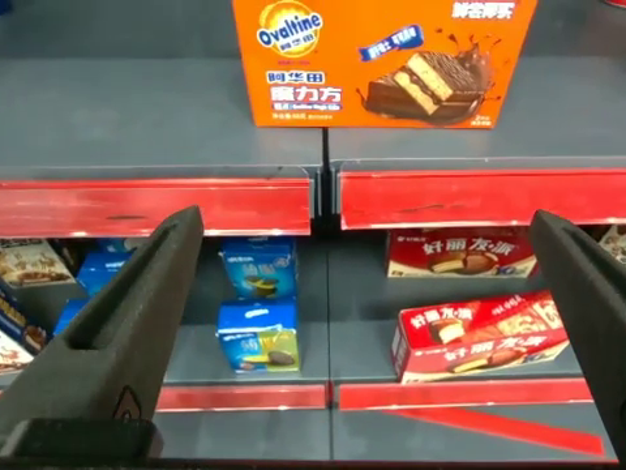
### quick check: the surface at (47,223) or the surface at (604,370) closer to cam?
surface at (604,370)

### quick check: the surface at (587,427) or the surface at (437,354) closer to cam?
surface at (437,354)

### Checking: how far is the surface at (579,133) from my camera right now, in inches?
12

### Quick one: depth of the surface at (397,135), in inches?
12

